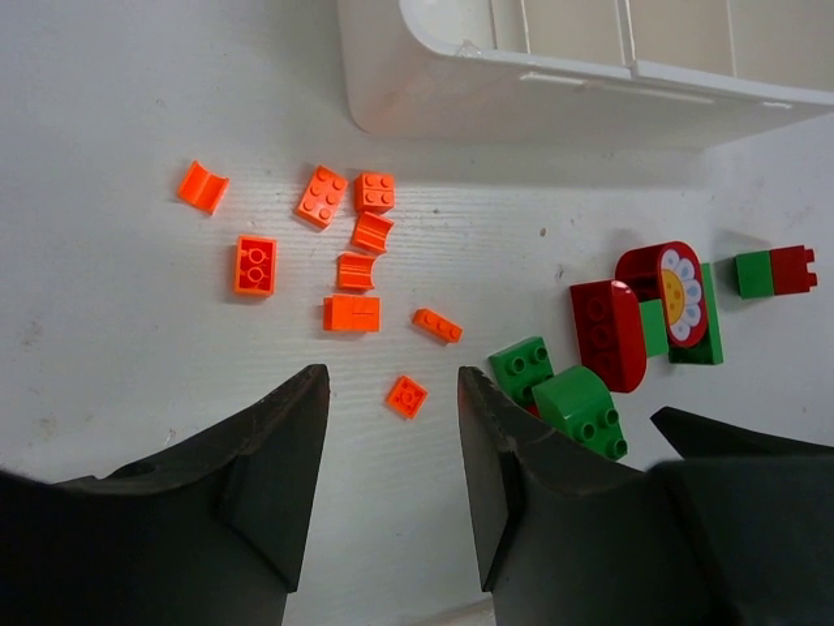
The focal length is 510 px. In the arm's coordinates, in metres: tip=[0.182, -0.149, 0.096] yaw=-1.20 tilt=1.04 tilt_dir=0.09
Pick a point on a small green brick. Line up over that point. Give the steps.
Small green brick: at (753, 270)
Spot straight below the gripper: (320, 371)
Gap right in the picture: about 0.294 m
Gap up in the picture: about 0.065 m
Picture right, in the arm's axes = (cos(yaw), sin(yaw)) = (cos(-1.20), sin(-1.20)) = (0.362, -0.932)
Picture up, in the arm's axes = (-sin(yaw), cos(yaw)) = (0.932, 0.362)
Move = gap right * picture right + gap up * picture up = 0.294 * (0.362, -0.932) + 0.065 * (0.932, 0.362) = (0.167, -0.250) m
Target = tip + move = (0.182, -0.149) + (0.167, -0.250) = (0.349, -0.399) m
Distance to move = sqrt(0.167^2 + (-0.250)^2) = 0.301 m
Lined up already (within 0.02 m)? 0.301 >= 0.02, so no
